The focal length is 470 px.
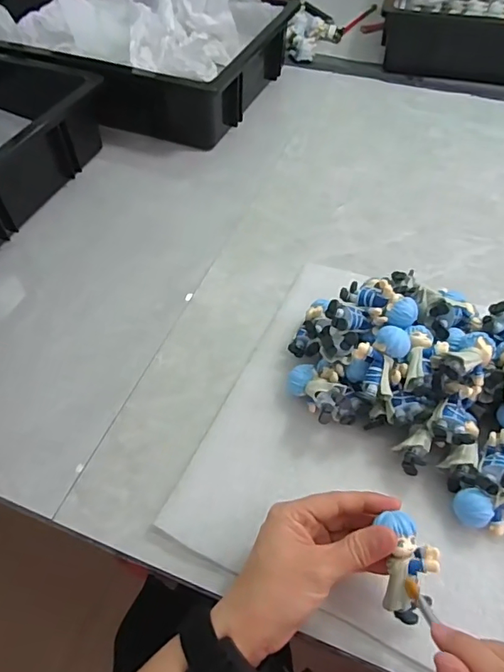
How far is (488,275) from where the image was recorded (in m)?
0.502

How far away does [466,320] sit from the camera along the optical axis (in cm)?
39.9

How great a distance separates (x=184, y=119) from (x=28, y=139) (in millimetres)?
211

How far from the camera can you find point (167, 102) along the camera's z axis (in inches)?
24.65

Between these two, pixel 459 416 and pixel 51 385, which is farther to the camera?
pixel 51 385

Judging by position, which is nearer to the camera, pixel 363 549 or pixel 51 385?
pixel 363 549

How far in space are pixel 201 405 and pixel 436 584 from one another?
226 mm

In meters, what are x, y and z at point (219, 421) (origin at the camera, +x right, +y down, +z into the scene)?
(-0.028, 0.074, 0.403)

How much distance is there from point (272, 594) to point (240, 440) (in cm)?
13.9

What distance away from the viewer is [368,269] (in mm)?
514

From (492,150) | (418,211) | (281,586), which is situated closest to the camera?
(281,586)

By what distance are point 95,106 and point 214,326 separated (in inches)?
14.02

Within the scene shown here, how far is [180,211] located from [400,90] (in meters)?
0.410

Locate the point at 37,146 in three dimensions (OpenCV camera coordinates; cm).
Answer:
(-23.7, -20.8, 52.5)

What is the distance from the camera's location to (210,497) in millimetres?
358

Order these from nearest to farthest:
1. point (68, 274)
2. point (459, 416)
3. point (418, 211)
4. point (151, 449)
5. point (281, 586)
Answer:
point (281, 586) < point (459, 416) < point (151, 449) < point (68, 274) < point (418, 211)

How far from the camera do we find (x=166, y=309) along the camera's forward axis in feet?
1.585

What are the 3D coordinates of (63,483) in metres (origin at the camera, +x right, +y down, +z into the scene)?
(-0.151, 0.119, 0.372)

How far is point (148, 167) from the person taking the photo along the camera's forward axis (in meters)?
0.643

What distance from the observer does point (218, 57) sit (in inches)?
28.18

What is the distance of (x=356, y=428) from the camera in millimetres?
392

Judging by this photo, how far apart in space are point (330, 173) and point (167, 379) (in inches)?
14.17

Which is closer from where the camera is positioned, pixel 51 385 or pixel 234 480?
pixel 234 480
